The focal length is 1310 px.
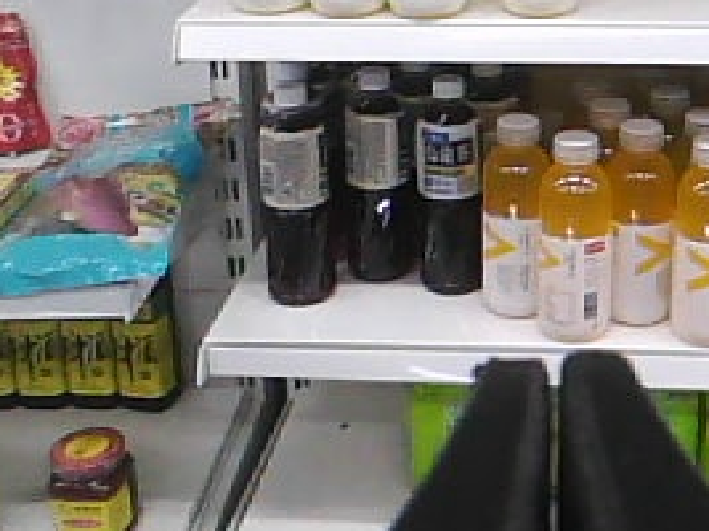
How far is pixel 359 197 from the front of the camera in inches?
49.28

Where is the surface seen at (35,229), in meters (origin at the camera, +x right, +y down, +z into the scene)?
(-0.286, -0.035, 1.256)

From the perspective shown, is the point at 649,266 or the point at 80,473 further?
the point at 80,473

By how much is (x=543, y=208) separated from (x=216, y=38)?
12.12 inches

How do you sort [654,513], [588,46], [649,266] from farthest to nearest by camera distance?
[649,266] → [588,46] → [654,513]

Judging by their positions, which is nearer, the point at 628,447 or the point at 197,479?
the point at 628,447

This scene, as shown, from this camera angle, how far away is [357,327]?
4.037 feet

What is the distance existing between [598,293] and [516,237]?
88 mm

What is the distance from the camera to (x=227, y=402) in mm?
1572

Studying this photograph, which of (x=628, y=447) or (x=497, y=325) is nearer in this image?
(x=628, y=447)

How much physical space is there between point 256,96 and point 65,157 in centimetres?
20.4

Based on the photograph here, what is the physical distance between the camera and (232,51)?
1085 millimetres

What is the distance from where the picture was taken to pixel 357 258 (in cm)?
128.0

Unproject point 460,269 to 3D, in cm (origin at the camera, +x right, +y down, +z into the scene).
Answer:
(9.9, 0.4, 124.5)

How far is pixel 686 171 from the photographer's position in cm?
111.5

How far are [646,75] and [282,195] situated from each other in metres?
0.367

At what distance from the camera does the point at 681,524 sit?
0.087 metres

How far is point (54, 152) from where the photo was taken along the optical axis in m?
1.437

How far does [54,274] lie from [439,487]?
1134 millimetres

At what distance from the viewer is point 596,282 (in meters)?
1.149

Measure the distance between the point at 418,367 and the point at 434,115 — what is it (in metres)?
0.228

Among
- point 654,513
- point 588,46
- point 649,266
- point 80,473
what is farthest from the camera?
point 80,473

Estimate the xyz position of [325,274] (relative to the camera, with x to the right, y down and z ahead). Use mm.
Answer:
(-27, 8, 1267)
